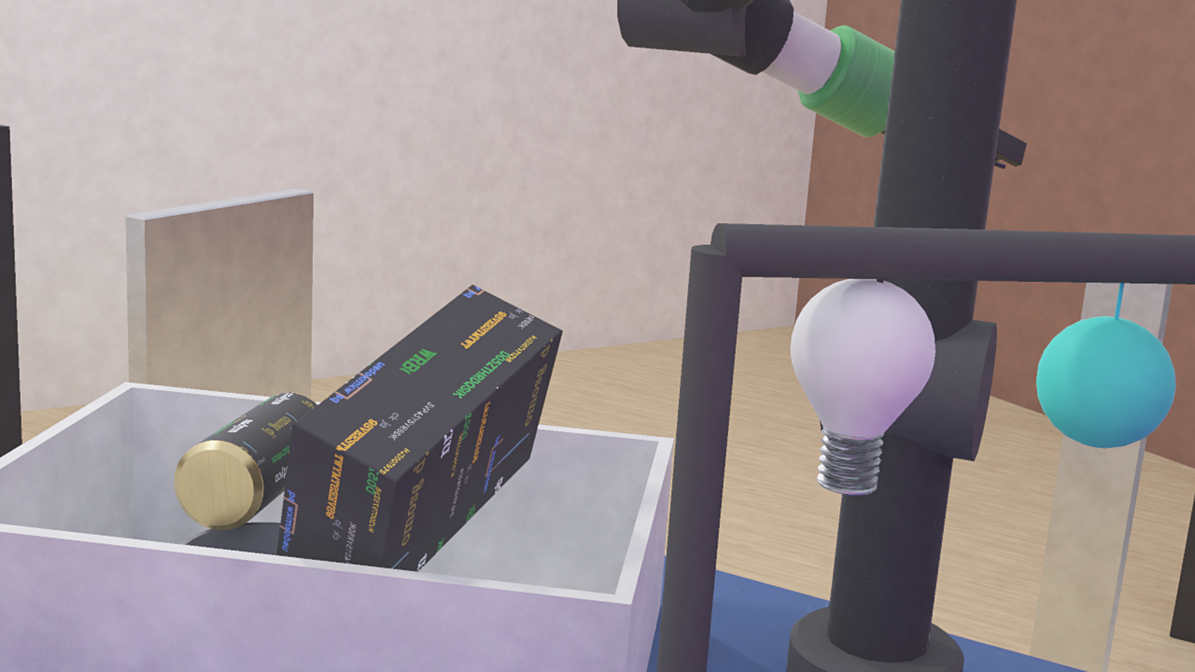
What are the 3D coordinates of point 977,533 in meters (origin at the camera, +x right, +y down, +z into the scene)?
(0.928, 0.482, 3.491)

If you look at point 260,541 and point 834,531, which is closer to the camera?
point 260,541

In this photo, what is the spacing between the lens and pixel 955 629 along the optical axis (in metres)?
2.960

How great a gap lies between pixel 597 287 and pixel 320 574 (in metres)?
4.194

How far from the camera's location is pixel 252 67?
4.039 meters

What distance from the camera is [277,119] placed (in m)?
4.118

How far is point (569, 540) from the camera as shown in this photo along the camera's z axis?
96.2 cm

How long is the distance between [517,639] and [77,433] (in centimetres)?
36.1

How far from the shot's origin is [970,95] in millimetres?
763

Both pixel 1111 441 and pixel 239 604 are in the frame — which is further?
pixel 239 604

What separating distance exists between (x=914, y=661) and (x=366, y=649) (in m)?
0.328

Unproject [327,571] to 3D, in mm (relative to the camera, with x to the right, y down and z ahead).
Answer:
(-134, 117, 712)

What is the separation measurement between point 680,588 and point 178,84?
11.934 feet

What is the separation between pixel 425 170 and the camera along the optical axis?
442.1cm

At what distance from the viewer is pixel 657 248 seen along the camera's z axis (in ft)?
16.403

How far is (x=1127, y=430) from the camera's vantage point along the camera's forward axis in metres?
0.599

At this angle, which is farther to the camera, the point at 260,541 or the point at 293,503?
the point at 260,541
